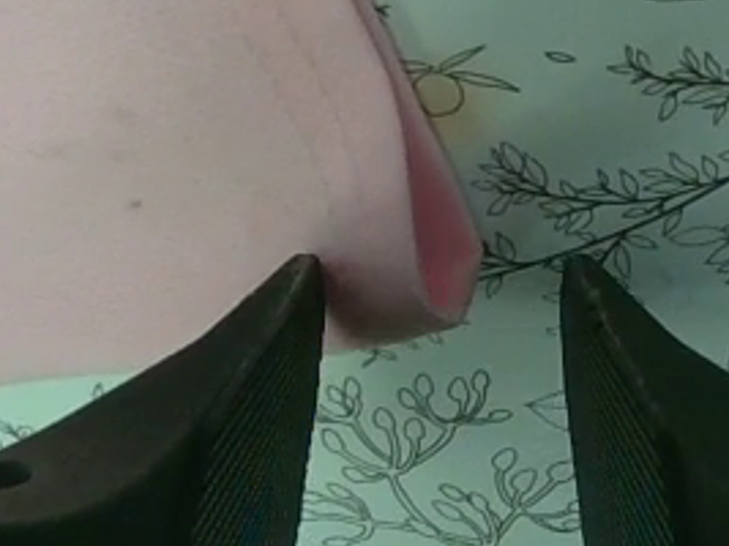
Input: camera to the surface at <96, 80> longer than camera to the surface at <662, 443>?
A: Yes
B: No
Output: A
Input: camera to the surface at <591, 435> longer than camera to the surface at <189, 69>?
A: Yes
B: No
Output: B
Input: camera to the surface at <506, 176> longer than camera to the surface at <563, 424>?
A: Yes
B: No
Output: B
Input: Can you tell how far the surface at <449, 159> is from the camera?
A: 21.0 cm
B: 14.4 cm
C: 6.8 cm
D: 9.9 cm
Output: B
Input: Straight-line distance, the surface at <506, 176> to the surface at <449, 159>?
Output: 0.8 cm
Input: Determine the distance from the surface at <591, 435> to the surface at <189, 69>.
A: 35.4 cm
B: 7.2 cm
C: 20.8 cm
D: 12.2 cm
Output: B
Input: Kindly provide the distance between the surface at <96, 80> and the surface at <662, 443>.
A: 9.8 cm
B: 15.5 cm
Output: A
